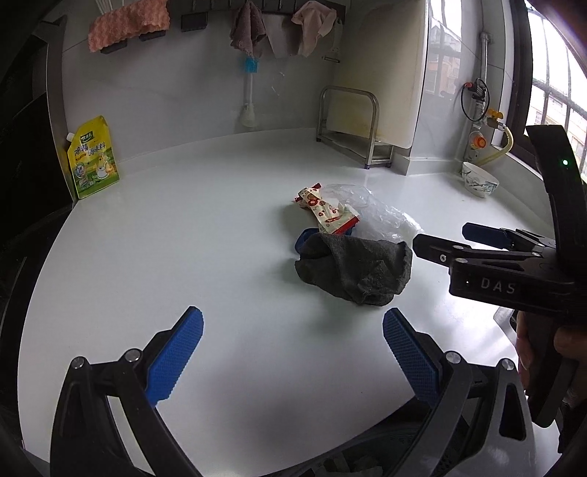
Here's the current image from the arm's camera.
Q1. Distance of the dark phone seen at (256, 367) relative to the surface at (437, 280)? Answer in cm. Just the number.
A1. Not in this picture.

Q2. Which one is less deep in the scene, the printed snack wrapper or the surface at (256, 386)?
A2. surface at (256, 386)

